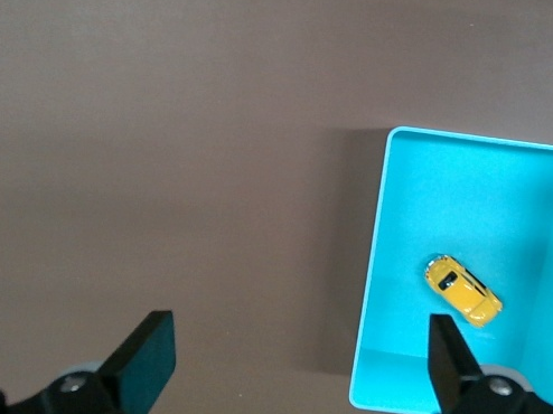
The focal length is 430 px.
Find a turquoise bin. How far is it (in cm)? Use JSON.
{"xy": [524, 212], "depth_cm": 53.6}
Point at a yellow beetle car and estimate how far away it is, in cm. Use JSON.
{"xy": [449, 279], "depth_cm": 52.4}
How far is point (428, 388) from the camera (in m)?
0.517
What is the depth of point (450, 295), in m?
0.524
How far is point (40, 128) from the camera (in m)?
0.547
